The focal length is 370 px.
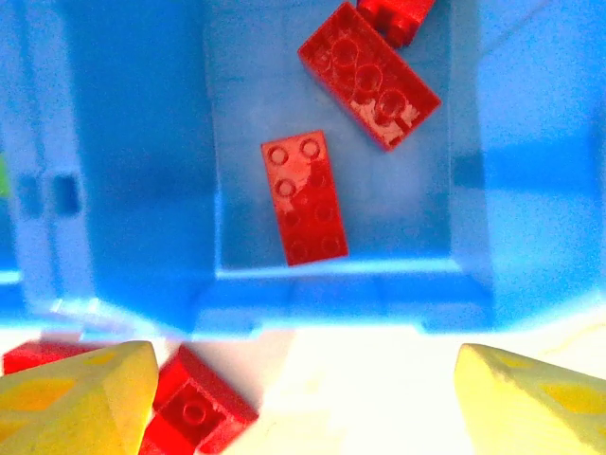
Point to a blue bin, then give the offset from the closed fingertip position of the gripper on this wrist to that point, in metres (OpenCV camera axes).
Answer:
(246,85), offset (-0.030, -0.109, 0.104)

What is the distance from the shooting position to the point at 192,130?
175 mm

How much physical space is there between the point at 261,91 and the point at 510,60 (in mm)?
117

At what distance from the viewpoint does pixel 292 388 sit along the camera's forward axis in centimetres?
22.1

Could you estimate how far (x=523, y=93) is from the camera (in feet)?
0.399

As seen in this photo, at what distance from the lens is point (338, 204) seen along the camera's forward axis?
18.4 centimetres

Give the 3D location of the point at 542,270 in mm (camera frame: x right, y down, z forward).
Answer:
(74, 13, 114)

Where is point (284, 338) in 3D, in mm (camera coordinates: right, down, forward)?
(-10, 65, 217)

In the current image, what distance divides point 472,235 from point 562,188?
0.068m

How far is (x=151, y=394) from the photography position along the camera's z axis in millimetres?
93

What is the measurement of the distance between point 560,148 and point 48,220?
0.473 ft

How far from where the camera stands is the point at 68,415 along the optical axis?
61 mm

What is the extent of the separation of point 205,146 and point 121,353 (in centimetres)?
12.9

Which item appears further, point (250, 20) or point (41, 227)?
point (250, 20)

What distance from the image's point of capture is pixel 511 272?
0.435ft

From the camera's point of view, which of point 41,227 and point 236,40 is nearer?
point 41,227

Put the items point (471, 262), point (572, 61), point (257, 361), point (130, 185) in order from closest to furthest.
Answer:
1. point (572, 61)
2. point (130, 185)
3. point (471, 262)
4. point (257, 361)

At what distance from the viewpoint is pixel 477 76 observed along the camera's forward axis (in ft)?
0.510
